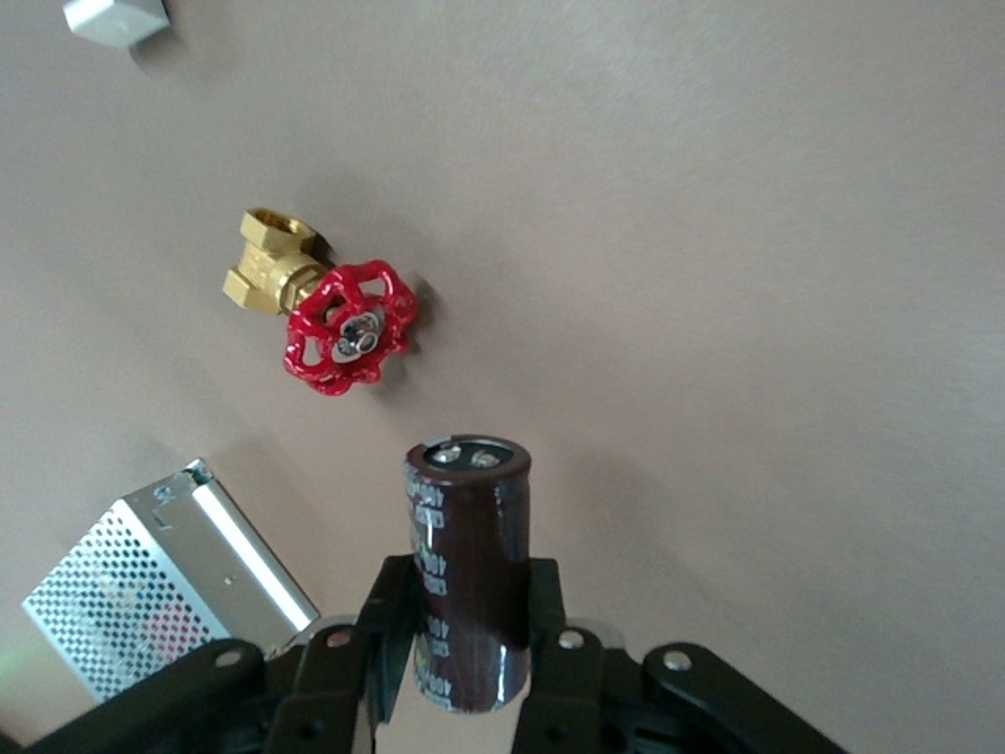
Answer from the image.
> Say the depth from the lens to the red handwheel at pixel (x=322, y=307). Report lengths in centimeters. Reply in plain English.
From where the picture was taken, the red handwheel at pixel (x=322, y=307) is about 19.4 cm away.
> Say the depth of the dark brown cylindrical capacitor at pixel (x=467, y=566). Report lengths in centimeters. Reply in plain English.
From where the picture was taken, the dark brown cylindrical capacitor at pixel (x=467, y=566) is about 13.8 cm away.
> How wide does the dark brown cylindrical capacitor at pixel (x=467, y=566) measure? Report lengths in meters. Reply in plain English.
To grasp the dark brown cylindrical capacitor at pixel (x=467, y=566), the gripper must open about 0.026 m.
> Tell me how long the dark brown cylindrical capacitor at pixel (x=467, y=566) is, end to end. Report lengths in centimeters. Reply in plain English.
Lengthwise, the dark brown cylindrical capacitor at pixel (x=467, y=566) comes in at around 6.7 cm.
